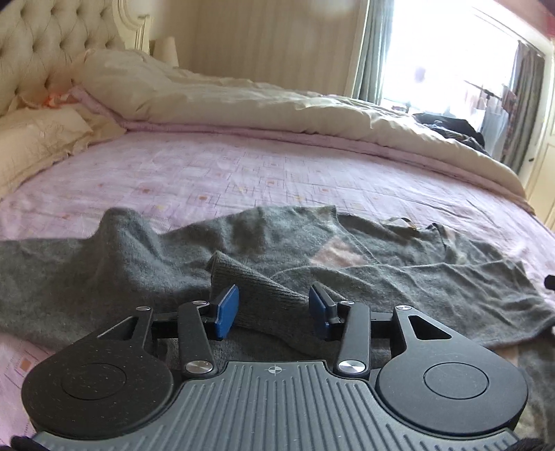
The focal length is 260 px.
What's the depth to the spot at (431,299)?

18.9 centimeters.

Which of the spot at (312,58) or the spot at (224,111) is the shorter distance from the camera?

The spot at (224,111).

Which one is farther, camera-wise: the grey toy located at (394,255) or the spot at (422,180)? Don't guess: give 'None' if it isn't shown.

None

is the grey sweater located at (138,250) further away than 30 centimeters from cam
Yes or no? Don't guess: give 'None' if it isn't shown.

No.

